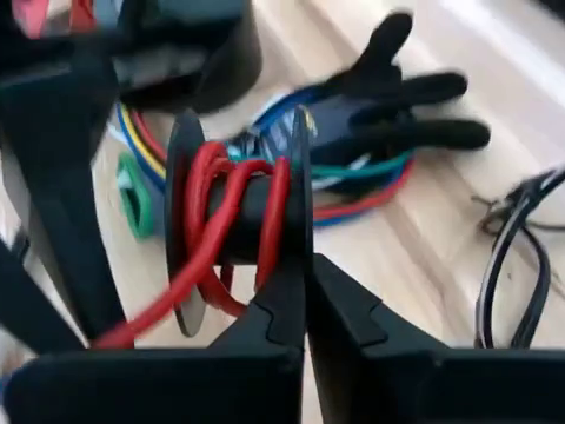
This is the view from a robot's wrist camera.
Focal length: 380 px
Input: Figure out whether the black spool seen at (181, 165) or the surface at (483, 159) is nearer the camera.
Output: the black spool seen at (181, 165)
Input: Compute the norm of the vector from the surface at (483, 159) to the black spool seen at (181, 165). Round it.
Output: about 21 centimetres
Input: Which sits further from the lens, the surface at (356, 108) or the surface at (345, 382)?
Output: the surface at (356, 108)
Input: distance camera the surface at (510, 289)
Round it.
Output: about 21 centimetres
